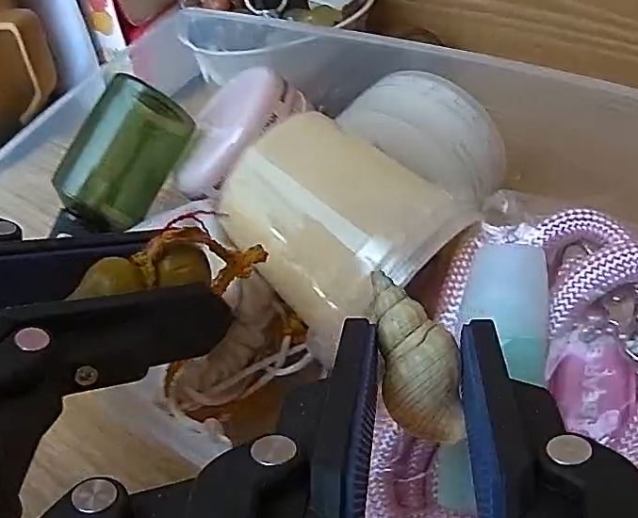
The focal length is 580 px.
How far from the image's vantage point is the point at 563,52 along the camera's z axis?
0.912 ft

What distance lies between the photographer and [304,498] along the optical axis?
79 mm

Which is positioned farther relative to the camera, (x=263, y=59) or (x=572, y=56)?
(x=572, y=56)

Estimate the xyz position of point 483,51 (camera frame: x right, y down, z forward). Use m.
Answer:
(0.092, -0.117, 0.305)

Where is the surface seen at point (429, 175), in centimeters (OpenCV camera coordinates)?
(3.5, -2.7, 18.3)

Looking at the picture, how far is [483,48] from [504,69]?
0.436 feet

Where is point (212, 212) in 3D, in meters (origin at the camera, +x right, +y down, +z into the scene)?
(-0.037, -0.016, 0.202)

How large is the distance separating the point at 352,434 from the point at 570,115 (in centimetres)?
14.7

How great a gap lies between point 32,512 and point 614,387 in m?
0.202

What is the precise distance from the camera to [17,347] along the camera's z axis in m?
0.099

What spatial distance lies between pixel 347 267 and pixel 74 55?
252mm

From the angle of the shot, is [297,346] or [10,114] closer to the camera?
[297,346]

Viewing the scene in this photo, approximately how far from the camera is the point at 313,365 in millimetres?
196

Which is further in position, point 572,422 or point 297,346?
point 297,346

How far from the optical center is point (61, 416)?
8.30 inches

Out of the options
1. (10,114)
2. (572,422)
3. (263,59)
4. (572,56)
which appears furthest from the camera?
(10,114)

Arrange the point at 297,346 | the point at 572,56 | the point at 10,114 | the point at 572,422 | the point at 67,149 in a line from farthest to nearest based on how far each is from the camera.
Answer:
the point at 10,114 → the point at 572,56 → the point at 67,149 → the point at 297,346 → the point at 572,422

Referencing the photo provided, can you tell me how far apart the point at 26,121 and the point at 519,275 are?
29.9 centimetres

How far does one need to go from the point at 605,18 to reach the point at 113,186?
0.246 metres

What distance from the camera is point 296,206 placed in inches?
6.61

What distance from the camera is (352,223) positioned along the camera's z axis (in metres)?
0.160

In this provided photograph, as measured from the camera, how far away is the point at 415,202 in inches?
6.29

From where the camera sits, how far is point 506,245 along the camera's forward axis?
15.2 centimetres
